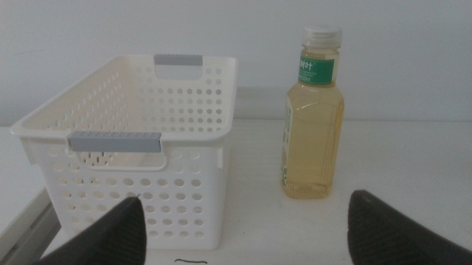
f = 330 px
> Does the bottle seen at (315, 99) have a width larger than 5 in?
No.
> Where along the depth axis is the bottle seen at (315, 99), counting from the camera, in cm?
34 cm.
